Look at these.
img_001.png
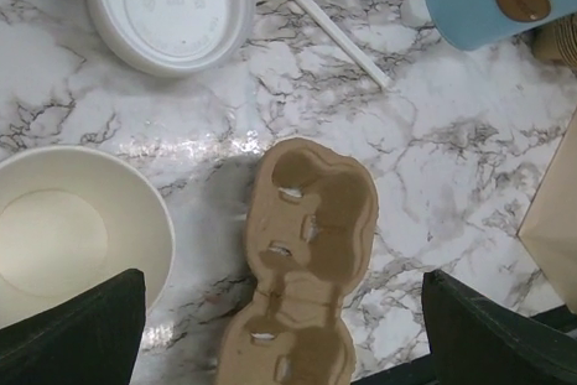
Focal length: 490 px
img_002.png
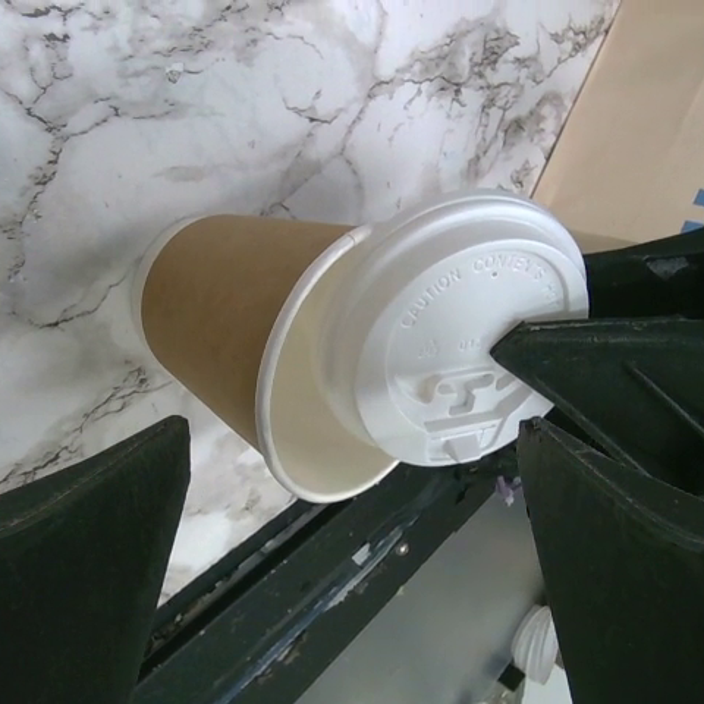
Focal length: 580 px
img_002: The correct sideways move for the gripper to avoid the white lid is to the left.
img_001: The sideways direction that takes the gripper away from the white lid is right.
